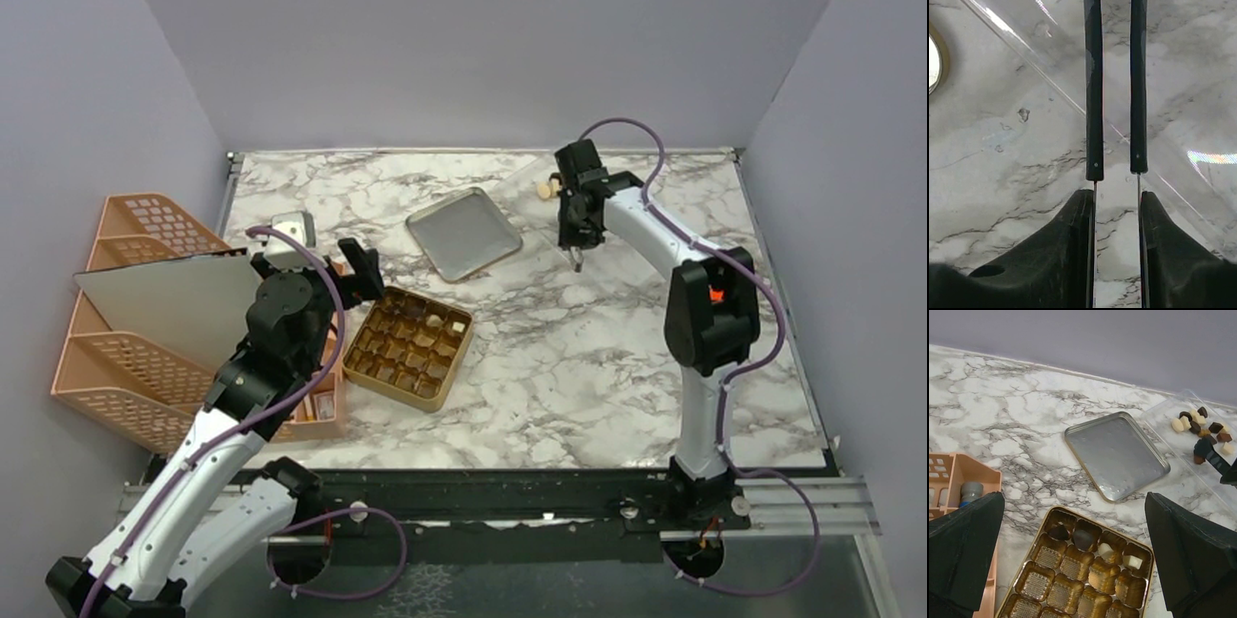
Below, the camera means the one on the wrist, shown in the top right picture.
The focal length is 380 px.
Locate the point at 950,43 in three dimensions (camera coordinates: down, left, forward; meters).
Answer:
(-0.057, 0.067, 0.201)

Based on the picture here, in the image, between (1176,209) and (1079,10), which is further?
(1176,209)

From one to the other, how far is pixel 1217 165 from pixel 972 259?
0.539 feet

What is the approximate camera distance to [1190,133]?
20.2cm

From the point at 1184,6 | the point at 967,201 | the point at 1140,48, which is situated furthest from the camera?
the point at 967,201

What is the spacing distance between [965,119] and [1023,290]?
17.9 centimetres

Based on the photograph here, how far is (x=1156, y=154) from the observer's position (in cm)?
20.9

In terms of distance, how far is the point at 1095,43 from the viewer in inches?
4.88

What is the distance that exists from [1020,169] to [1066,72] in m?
0.06

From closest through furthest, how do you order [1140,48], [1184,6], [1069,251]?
[1069,251]
[1140,48]
[1184,6]

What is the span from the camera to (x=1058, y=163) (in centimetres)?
21.8

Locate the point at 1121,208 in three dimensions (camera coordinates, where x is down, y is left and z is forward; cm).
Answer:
(3.2, -2.3, 22.3)

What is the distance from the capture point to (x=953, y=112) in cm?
21.5

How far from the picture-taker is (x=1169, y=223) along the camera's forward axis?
105mm

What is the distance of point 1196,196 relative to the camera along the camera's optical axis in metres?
0.21

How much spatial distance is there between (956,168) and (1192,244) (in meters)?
0.17

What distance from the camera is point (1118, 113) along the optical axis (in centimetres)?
20.3

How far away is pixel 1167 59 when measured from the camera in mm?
189

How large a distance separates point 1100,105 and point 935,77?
120mm

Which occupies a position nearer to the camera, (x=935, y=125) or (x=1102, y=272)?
(x=935, y=125)

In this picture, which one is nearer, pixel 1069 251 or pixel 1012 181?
pixel 1069 251

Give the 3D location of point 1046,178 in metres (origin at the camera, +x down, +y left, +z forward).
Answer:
(0.014, 0.020, 0.222)

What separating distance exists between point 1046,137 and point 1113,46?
6.2 cm
